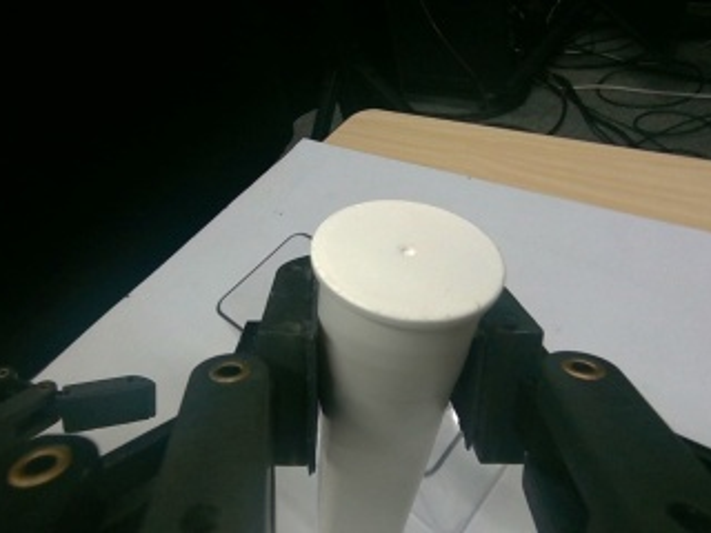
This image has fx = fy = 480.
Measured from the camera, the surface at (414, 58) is 1561 mm away.
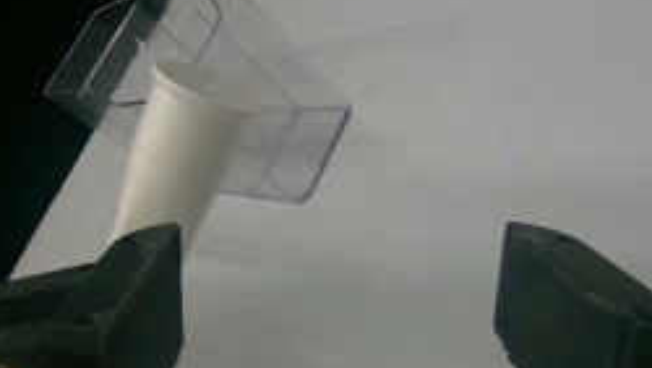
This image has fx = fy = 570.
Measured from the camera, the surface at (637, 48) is 206 mm away.
